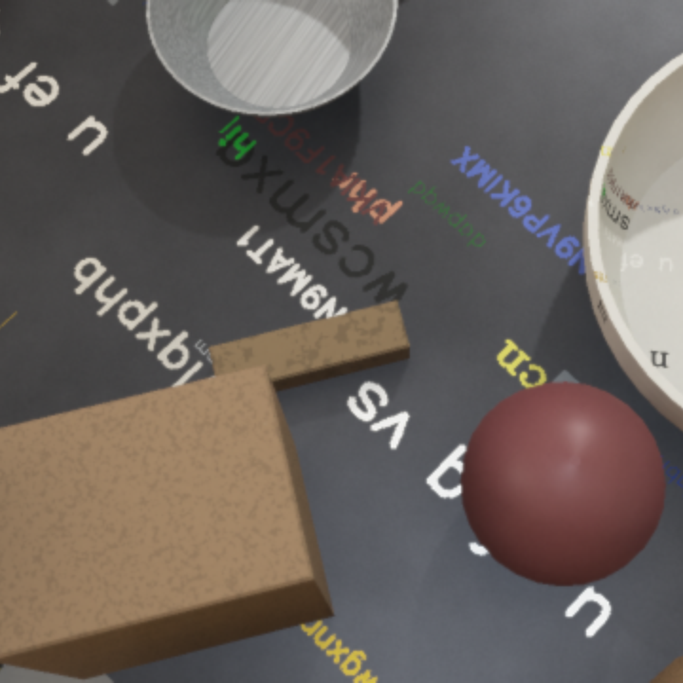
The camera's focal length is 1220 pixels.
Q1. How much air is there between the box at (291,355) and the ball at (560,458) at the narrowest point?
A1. 36 millimeters.

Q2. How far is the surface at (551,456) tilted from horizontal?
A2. 11 deg.

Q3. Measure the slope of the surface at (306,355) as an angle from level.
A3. 0 deg.

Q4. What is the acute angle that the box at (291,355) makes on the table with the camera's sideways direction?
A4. 14 deg.

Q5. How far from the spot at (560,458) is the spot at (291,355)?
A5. 96 millimeters.

